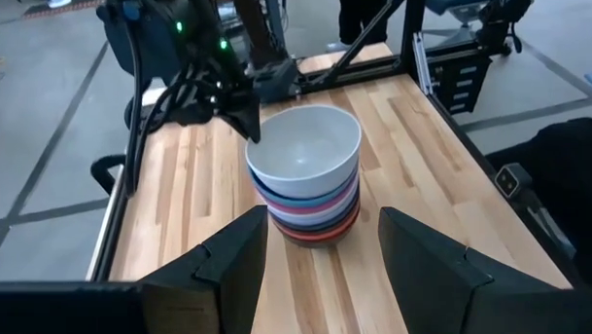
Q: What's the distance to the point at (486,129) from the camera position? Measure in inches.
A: 75.6 in
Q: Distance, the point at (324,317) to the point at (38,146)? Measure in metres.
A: 2.816 m
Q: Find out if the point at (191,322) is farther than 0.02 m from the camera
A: yes
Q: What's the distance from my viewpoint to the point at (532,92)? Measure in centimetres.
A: 210.0 cm
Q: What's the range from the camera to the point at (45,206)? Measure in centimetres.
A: 195.0 cm
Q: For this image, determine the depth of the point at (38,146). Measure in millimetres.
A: 2408 mm
